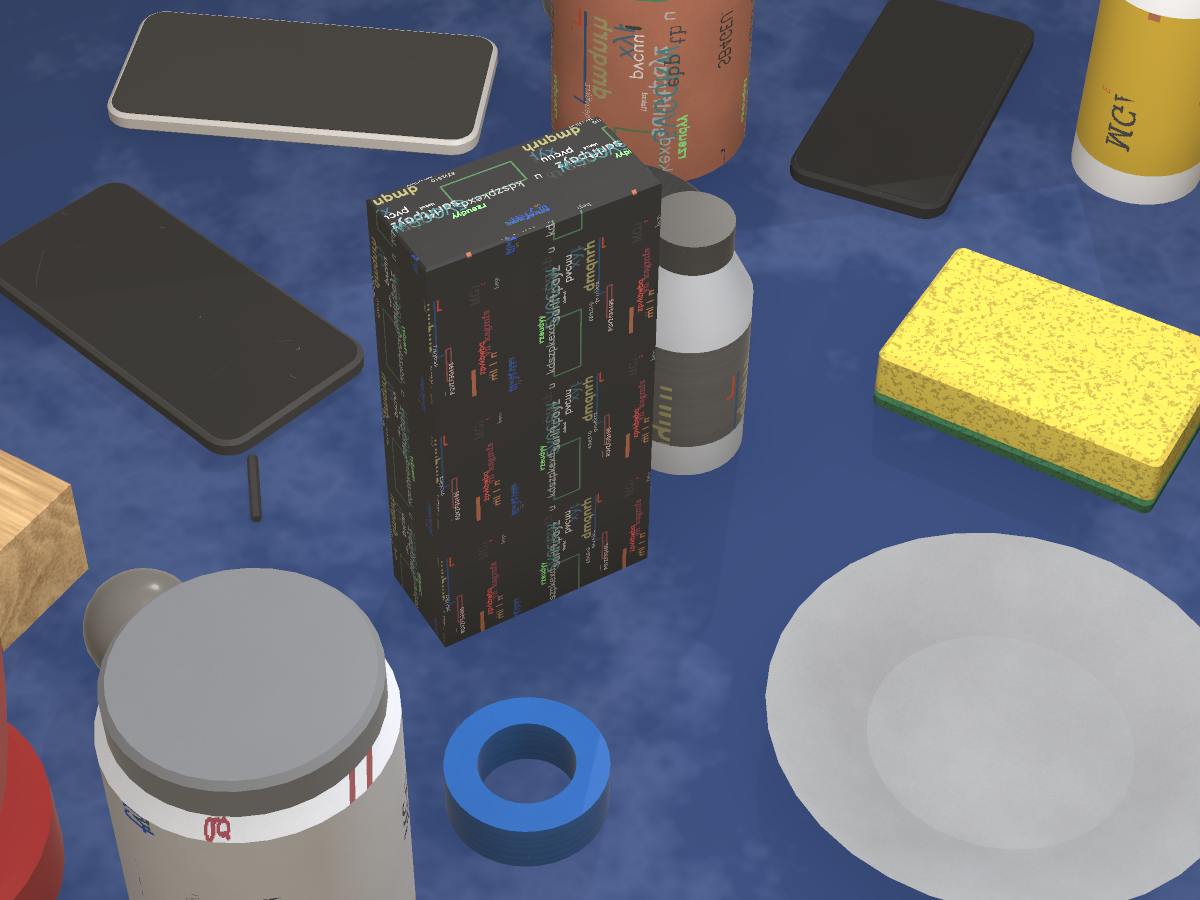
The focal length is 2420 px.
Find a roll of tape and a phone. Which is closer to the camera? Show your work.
Roll of tape: pixel (528, 822), depth ~ 76.2 cm
Phone: pixel (305, 83), depth ~ 104.4 cm
Comparison: 76.2 < 104.4
Closer to the camera: roll of tape
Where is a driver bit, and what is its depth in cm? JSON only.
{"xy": [254, 488], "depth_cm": 88.3}
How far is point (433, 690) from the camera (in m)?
0.82
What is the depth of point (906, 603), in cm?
83.7
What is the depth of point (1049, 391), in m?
0.89
